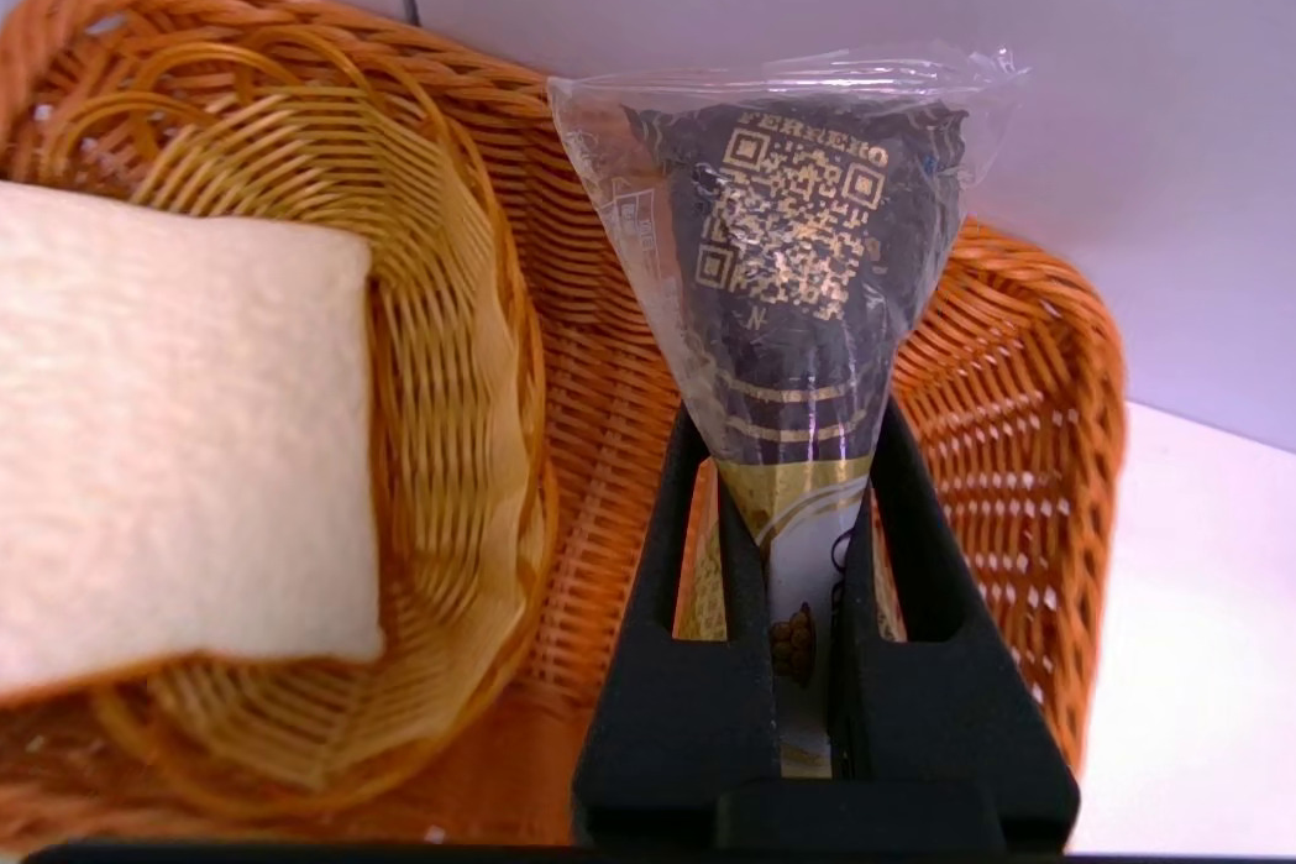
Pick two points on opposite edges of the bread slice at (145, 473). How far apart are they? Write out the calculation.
Physical span ≈ 9.8 cm
Edges: (145, 209), (145, 668)
Span in pixels = 668 - 209 = 459 px
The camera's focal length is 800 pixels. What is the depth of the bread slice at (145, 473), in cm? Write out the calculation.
Distance from the camera = focal length * physical span / span in pixels = 800 * 9.8 / 459 = 17.1 cm
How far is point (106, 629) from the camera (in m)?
0.15
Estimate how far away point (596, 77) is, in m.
0.20
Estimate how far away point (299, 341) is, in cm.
19.2
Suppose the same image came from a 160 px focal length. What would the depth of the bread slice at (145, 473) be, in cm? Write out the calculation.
Distance from the camera = focal length * physical span / span in pixels = 160 * 9.8 / 459 = 3.4 cm
